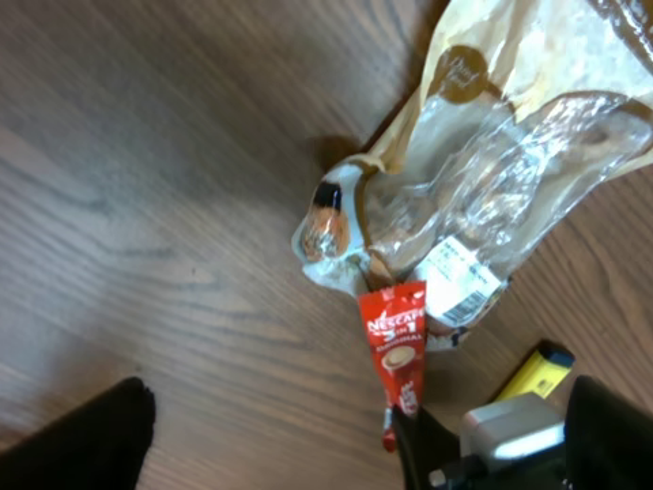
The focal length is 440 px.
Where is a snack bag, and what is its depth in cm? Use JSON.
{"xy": [580, 90], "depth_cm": 18.1}
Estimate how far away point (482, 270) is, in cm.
21.6
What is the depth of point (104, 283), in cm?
23.0
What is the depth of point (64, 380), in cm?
25.5
